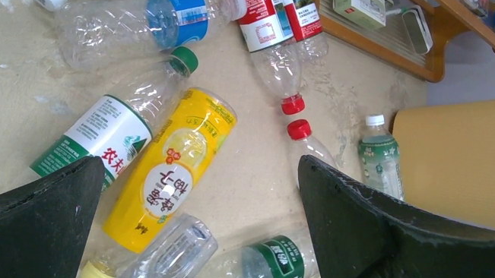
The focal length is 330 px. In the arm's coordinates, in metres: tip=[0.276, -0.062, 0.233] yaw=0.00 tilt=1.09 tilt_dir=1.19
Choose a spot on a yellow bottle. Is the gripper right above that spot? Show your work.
Yellow bottle: at (172, 165)
Where the gripper would land: (78, 154)
Error right in the picture ≈ 0.074 m
Error up in the picture ≈ -0.010 m
Picture right, in the arm's axes = (cos(yaw), sin(yaw)) = (cos(0.00), sin(0.00)) = (1.000, 0.000)
Picture up, in the arm's axes = (-sin(yaw), cos(yaw)) = (0.000, 1.000)
Move = error right × picture right + error up × picture up = 0.074 × (1.000, 0.000) + (-0.010) × (0.000, 1.000) = (0.074, -0.010) m
Goal = tip + move = (0.276, -0.062) + (0.074, -0.010) = (0.350, -0.072) m
Length of the move = √(0.074² + (-0.010)²) = 0.075 m
Lined up (within 0.02 m)? 0.075 ≥ 0.02, so no
